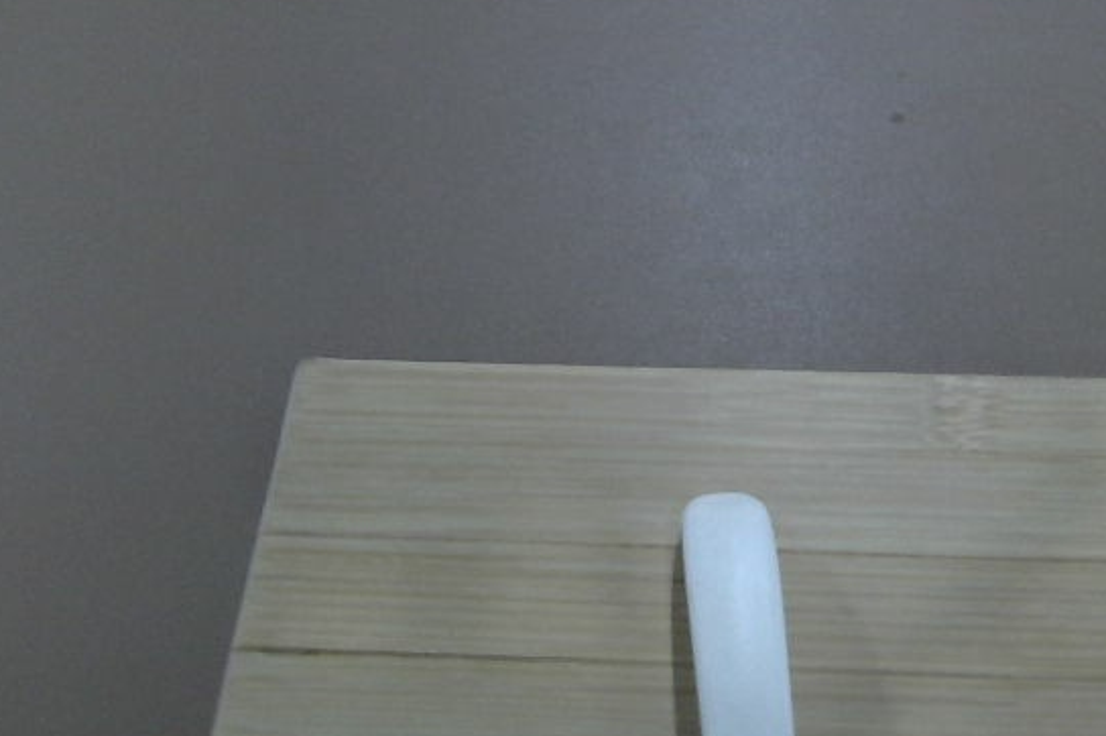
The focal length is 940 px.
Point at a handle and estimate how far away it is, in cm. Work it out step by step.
Pixel: (728, 545)
Edges: (697, 692), (788, 684)
Size in the image = sqrt((788 - 697)**2 + (692 - 684)**2) = 91 px
True size ~ 1.5 cm
Depth = focal length * true size / size in the image = 940 * 1.5 / 91 = 15.5 cm
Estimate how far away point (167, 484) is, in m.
0.210
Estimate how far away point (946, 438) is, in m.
0.195
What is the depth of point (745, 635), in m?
0.161
